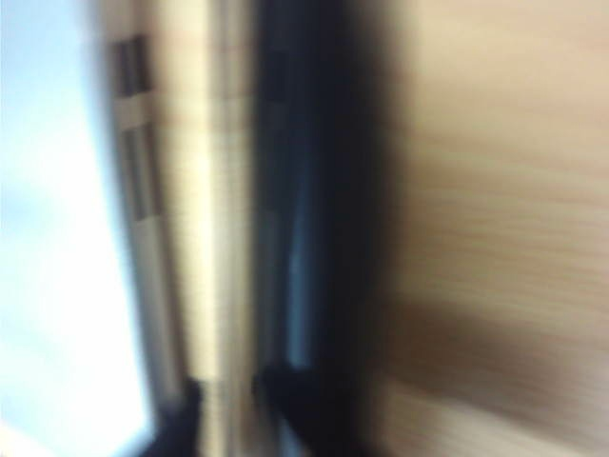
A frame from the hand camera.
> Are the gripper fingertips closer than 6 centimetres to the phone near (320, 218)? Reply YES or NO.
YES
